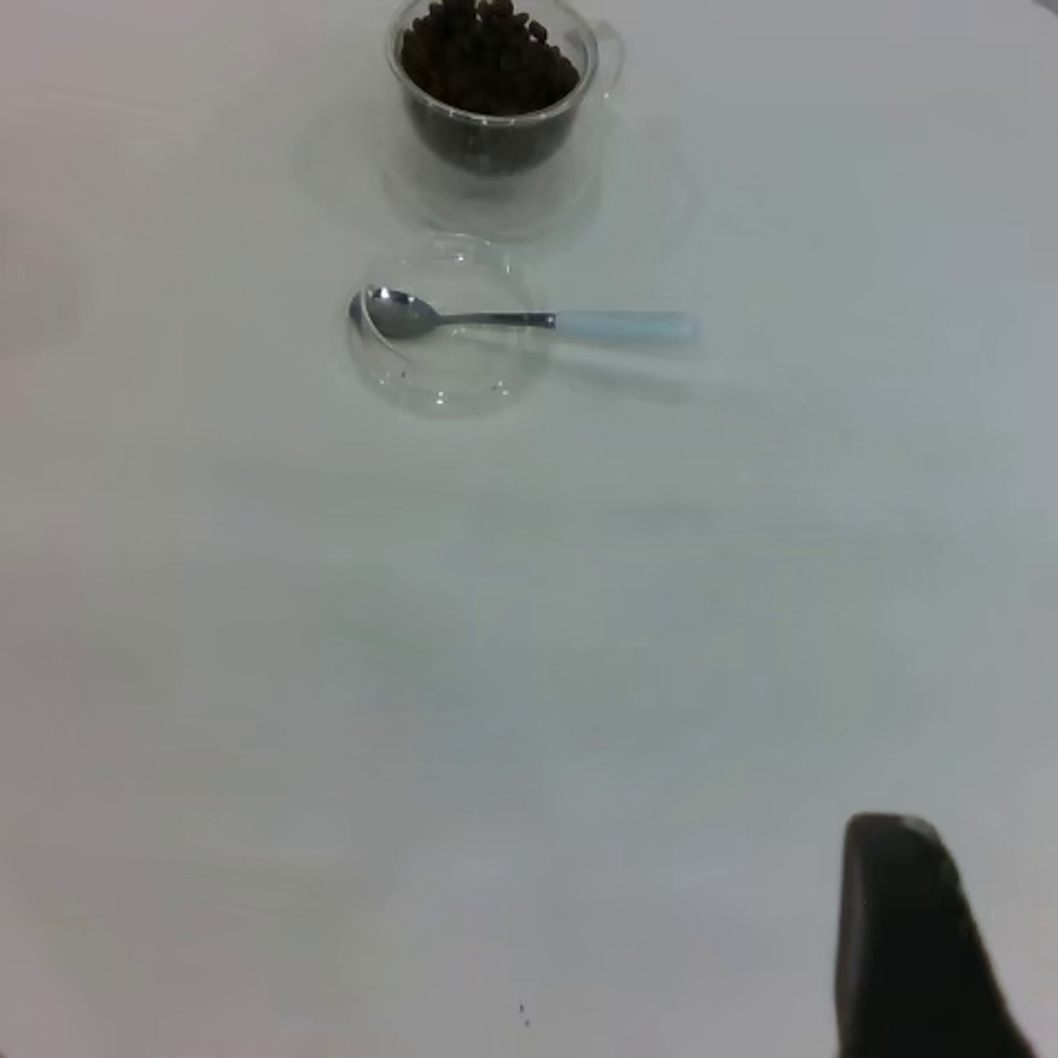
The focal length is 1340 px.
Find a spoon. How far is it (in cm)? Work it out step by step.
Location: (397, 314)
Endpoints: (348, 309), (691, 339)
Apparent size = sqrt((691 - 348)**2 + (339 - 309)**2) = 344 px
True size ~ 14.7 cm
Depth = focal length * true size / apparent size = 1340 * 14.7 / 344 = 57.3 cm
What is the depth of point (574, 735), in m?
0.485
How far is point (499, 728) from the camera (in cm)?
48.3
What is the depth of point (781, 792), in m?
0.482
